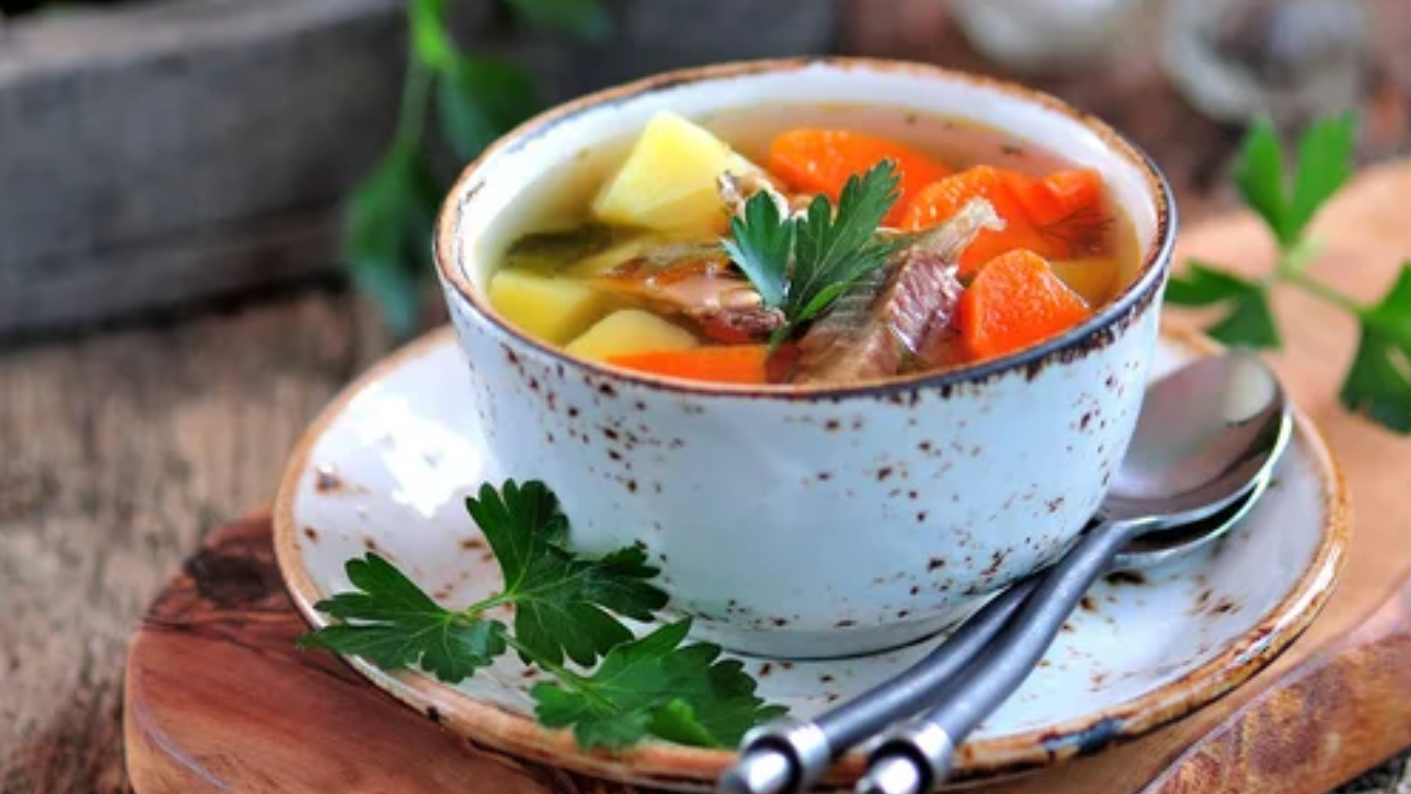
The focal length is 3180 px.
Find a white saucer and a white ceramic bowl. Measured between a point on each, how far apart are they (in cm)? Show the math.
White saucer: at (1062, 704), depth ≈ 46.1 cm
White ceramic bowl: at (812, 459), depth ≈ 44.3 cm
Difference across the image ≈ 5.1 cm
Depth difference = 46.1 − 44.3 = 1.8 cm
Distance = √(difference across the image² + depth difference²) = √(5.1² + 1.8²) = 5.4 cm
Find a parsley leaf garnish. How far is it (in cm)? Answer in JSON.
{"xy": [556, 636], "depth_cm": 46.4}
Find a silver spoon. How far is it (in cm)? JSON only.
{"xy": [1159, 451], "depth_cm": 51.9}
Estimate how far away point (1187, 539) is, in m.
0.50
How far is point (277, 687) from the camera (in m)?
0.49
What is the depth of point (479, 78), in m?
0.68
